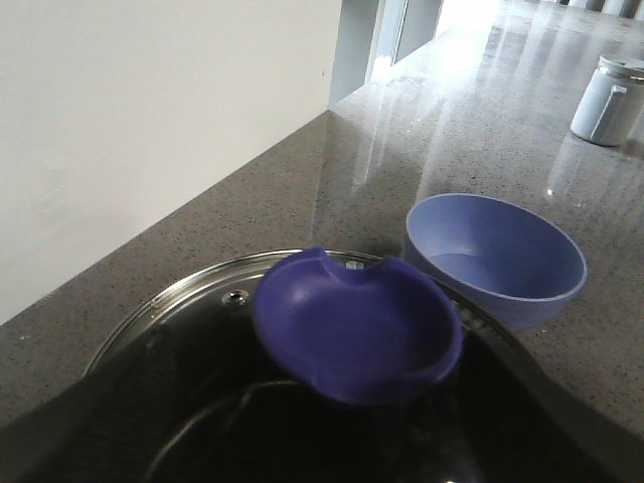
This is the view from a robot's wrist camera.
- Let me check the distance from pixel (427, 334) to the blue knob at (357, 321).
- 2.1 cm
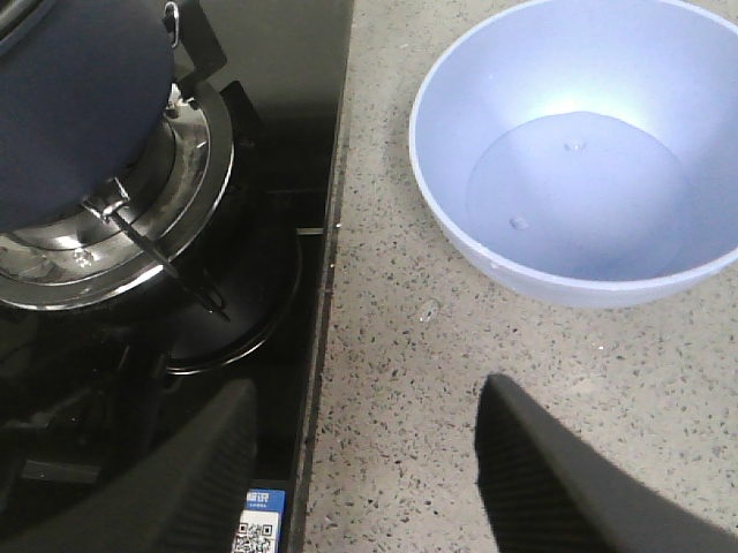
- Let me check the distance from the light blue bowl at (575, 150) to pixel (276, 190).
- 16.5 cm
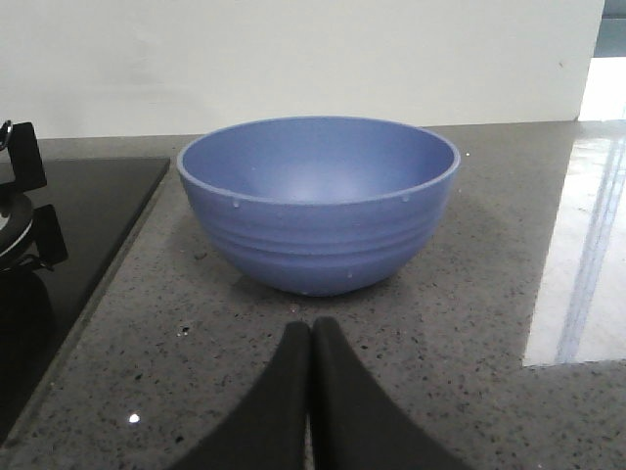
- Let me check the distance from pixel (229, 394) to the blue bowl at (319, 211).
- 8.5 cm
